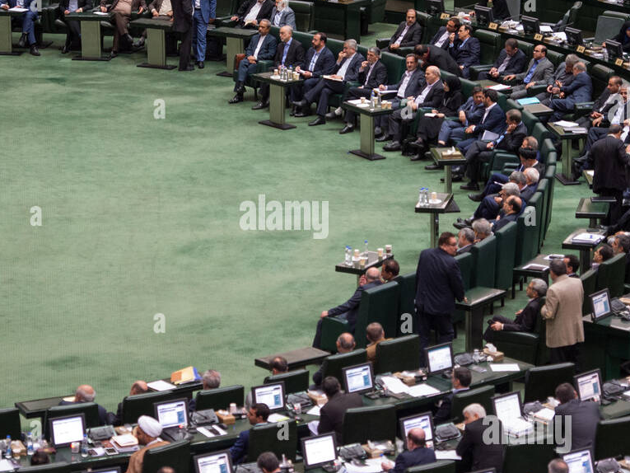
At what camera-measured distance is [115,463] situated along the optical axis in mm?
12506

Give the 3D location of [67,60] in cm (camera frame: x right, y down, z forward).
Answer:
(-438, -311, 2619)

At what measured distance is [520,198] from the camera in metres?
17.0

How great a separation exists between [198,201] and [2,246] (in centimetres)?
282

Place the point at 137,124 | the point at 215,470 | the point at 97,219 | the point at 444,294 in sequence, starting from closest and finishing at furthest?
the point at 215,470, the point at 444,294, the point at 97,219, the point at 137,124

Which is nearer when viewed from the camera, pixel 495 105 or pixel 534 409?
pixel 534 409

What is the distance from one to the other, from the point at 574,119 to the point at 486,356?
7606mm

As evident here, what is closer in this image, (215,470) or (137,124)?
(215,470)

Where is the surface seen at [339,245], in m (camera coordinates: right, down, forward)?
(0.30, 0.11, 18.24)

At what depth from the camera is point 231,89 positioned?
24745 mm

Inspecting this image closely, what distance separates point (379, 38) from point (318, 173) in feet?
19.7

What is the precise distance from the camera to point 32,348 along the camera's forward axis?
51.0ft

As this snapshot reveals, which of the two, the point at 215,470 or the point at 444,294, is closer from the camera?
the point at 215,470

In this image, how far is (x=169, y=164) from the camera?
20977 millimetres

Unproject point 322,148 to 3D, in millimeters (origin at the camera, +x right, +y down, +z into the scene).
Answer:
(109, -1300, 21979)

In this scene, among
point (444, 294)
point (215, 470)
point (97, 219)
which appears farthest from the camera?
point (97, 219)

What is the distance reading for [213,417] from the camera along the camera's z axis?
13206mm

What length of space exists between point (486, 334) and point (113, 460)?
447 cm

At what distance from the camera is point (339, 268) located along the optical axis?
16350 millimetres

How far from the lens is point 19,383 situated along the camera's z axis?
584 inches

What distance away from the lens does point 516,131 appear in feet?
64.8

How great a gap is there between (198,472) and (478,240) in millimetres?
5541

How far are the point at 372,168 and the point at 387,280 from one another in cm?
585
